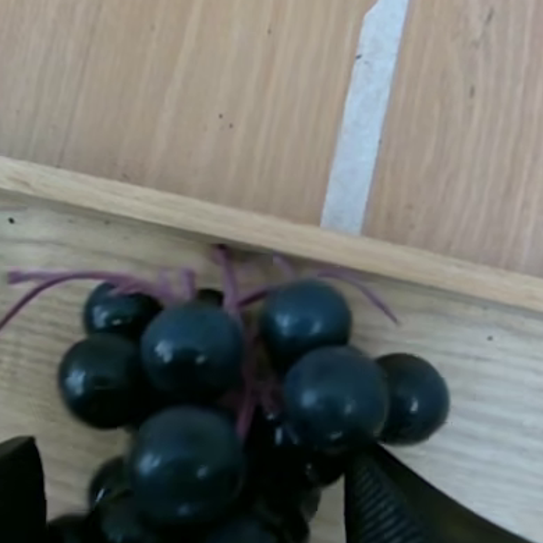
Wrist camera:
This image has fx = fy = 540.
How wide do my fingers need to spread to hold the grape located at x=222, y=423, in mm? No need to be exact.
19
